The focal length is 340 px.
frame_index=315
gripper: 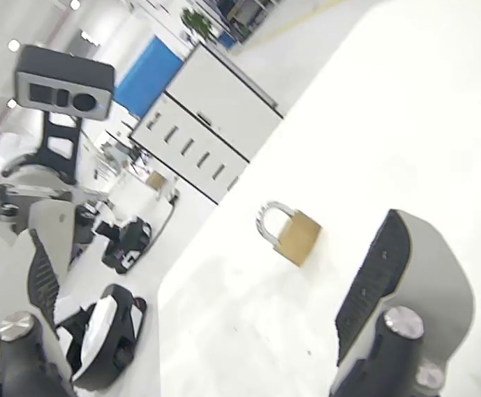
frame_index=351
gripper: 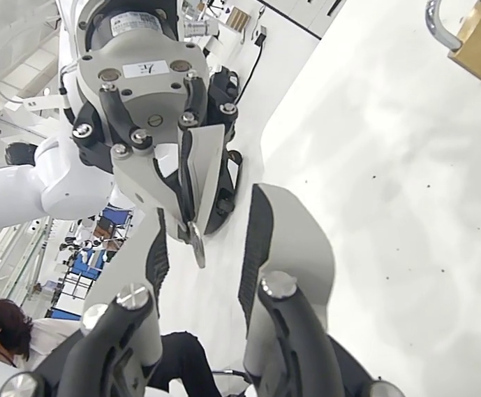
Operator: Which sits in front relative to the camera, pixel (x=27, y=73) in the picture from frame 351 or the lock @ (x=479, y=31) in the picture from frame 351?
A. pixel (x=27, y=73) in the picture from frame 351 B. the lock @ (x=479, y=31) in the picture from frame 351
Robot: B
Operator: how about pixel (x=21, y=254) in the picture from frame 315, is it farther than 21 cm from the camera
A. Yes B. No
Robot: B
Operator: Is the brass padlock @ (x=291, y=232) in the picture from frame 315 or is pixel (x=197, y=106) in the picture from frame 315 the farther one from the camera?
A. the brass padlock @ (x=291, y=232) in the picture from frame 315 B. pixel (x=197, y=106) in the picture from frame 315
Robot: B
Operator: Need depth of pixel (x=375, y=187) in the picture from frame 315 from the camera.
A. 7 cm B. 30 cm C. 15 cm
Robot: B
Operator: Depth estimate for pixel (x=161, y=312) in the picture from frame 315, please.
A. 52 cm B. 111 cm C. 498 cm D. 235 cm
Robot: A
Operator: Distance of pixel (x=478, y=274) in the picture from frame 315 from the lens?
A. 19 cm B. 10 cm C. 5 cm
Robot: A
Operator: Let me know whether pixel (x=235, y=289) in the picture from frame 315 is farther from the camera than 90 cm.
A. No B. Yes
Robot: A
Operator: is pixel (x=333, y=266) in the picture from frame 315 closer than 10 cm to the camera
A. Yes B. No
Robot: B
